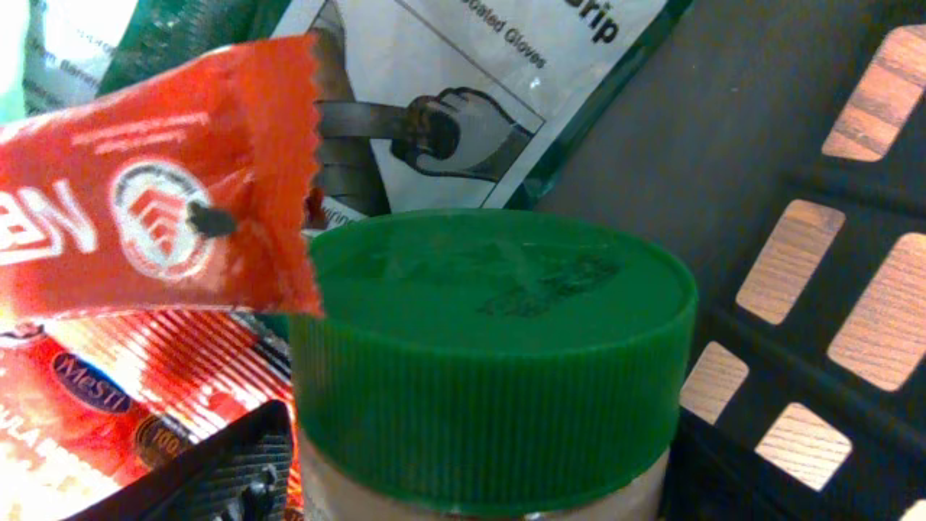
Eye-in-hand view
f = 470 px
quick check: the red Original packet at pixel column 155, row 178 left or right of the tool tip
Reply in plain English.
My answer: left.
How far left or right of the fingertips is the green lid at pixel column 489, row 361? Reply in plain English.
About 0.004 m right.
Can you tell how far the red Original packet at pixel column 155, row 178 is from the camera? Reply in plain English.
The red Original packet at pixel column 155, row 178 sits about 0.054 m away.
